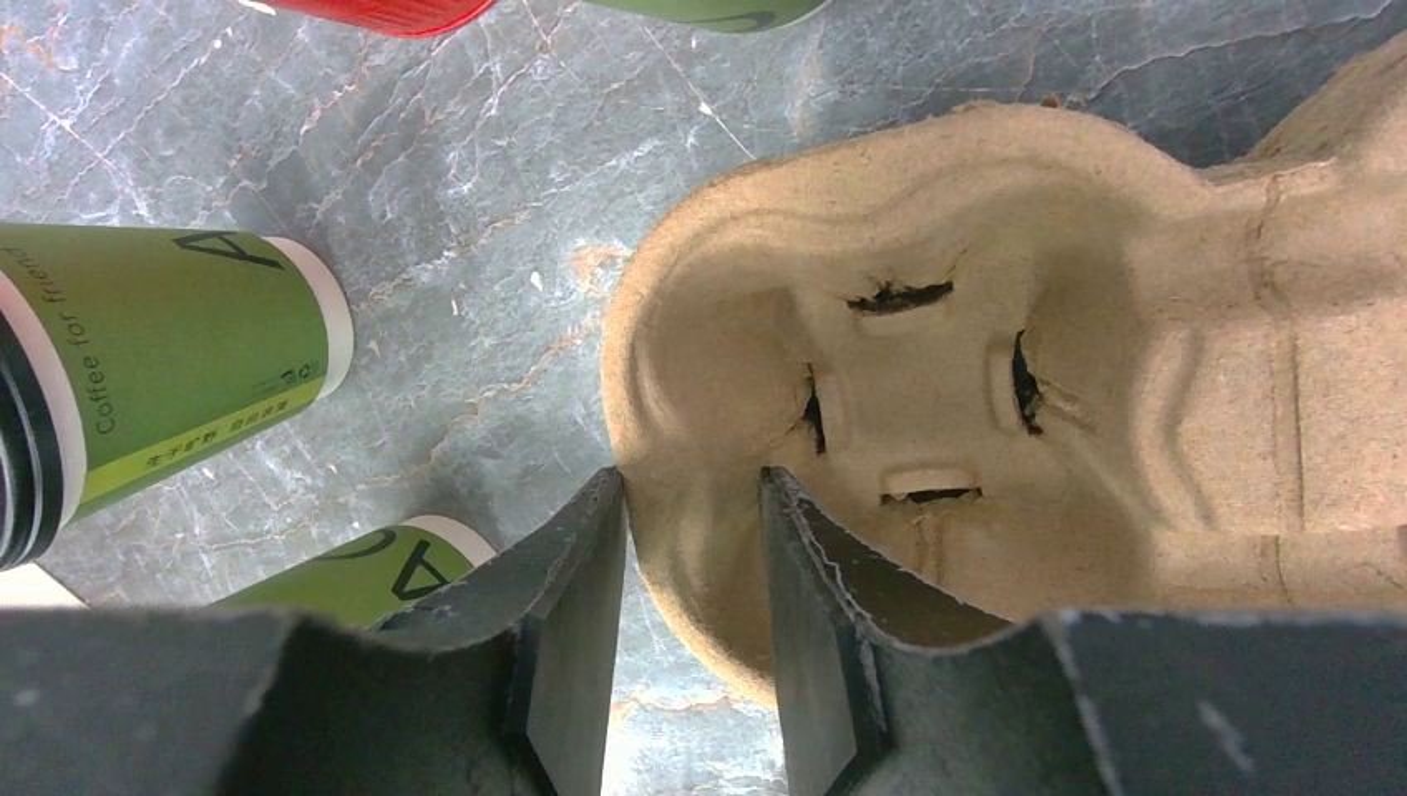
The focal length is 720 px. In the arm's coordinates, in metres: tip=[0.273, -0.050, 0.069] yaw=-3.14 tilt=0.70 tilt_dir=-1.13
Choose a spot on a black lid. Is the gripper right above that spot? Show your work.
Black lid: at (32, 471)
Spot straight below the gripper: (692, 481)
Error right in the image ≈ -0.140 m
Error up in the image ≈ -0.001 m
Image right, in the arm's axes = (cos(yaw), sin(yaw)) = (cos(-3.14), sin(-3.14)) = (-1.000, -0.002)
Image up, in the arm's axes = (-sin(yaw), cos(yaw)) = (0.002, -1.000)
Move = error right * image right + error up * image up = -0.140 * (-1.000, -0.002) + (-0.001) * (0.002, -1.000) = (0.140, 0.001) m
Target = tip + move = (0.273, -0.050) + (0.140, 0.001) = (0.413, -0.049) m
Length of the move = sqrt(0.140^2 + 0.001^2) = 0.140 m
Lined up (within 0.02 m)? 0.140 >= 0.02, so no
